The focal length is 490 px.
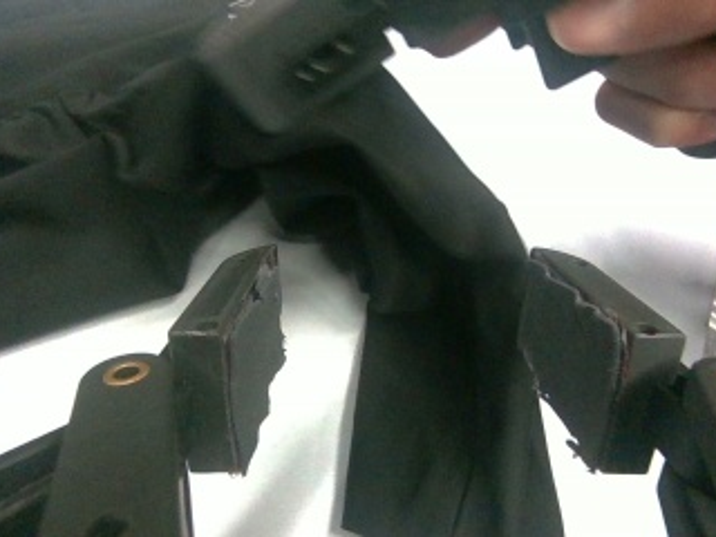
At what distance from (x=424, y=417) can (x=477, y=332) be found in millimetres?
38

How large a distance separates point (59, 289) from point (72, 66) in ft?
0.443

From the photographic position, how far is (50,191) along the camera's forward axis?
0.600ft

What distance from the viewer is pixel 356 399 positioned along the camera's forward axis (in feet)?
0.574

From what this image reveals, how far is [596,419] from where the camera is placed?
77mm

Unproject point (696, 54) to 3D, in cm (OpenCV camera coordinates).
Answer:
(7.8, -4.9, 11.1)

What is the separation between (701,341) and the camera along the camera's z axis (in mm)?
234

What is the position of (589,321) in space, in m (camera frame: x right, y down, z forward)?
(0.038, 0.009, 0.080)

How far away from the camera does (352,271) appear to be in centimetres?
20.9

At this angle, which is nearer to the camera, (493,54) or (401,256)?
(401,256)

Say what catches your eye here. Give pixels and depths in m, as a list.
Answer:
- strip (421, 336): 0.190 m

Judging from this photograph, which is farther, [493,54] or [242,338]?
[493,54]

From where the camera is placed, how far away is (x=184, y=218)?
198 mm

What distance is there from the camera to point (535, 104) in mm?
318

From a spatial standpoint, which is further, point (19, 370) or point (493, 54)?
point (493, 54)

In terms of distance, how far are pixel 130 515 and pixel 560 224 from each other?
0.253m

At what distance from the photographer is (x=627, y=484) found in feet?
0.602

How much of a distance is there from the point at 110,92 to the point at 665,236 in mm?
300
